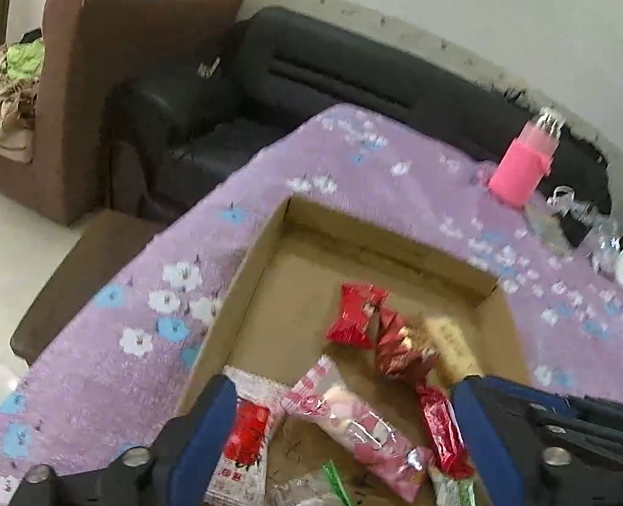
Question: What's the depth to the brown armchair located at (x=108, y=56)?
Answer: 36.8 inches

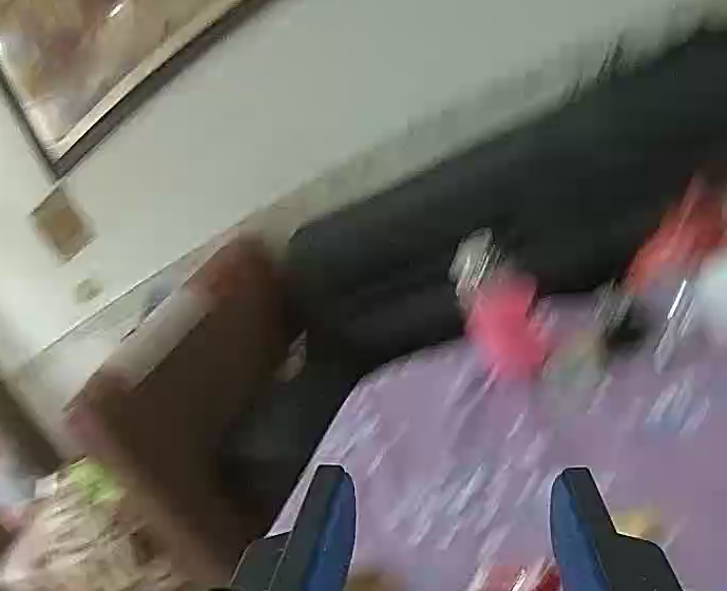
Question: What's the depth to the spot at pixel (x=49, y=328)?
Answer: 119.9 inches

